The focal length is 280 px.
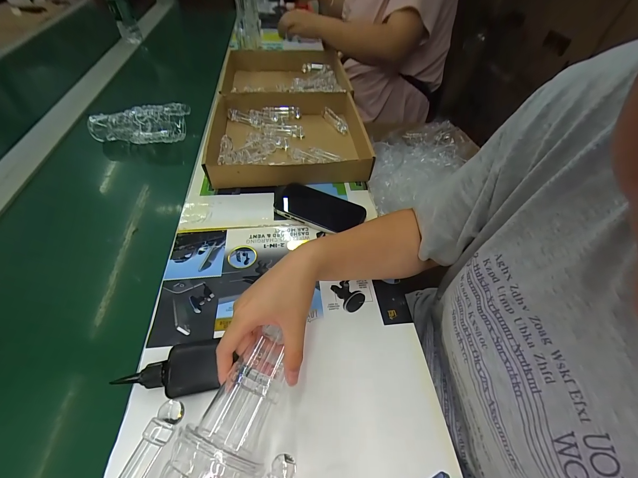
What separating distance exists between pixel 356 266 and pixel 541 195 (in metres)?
0.189

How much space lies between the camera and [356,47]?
0.825 metres

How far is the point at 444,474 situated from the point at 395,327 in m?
0.148

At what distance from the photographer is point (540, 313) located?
0.741 feet

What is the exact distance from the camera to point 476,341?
270mm

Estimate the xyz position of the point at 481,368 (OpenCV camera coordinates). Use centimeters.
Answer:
(15.1, 12.1, 26.0)

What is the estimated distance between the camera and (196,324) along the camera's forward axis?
1.176 feet

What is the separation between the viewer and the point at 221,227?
0.461 metres

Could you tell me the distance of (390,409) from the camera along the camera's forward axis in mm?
305

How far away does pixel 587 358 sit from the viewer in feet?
0.660

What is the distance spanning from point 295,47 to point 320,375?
41.86 inches

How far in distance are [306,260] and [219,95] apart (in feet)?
1.741

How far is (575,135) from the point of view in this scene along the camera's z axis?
198 millimetres

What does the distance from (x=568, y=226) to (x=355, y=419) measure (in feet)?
0.878

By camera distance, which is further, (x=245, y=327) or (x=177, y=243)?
(x=177, y=243)

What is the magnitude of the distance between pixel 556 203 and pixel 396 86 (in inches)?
30.92

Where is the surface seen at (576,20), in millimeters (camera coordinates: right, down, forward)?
(938, -797, 1019)

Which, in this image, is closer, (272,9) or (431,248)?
(431,248)

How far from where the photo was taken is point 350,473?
10.66 inches

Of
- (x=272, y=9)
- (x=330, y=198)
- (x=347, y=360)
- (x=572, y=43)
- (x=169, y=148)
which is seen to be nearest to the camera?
(x=347, y=360)

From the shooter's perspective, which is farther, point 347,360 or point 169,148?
point 169,148

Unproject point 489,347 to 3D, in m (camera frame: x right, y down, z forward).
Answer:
(0.158, 0.101, 0.259)

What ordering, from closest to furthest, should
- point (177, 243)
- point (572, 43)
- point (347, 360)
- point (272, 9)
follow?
point (347, 360) → point (177, 243) → point (572, 43) → point (272, 9)
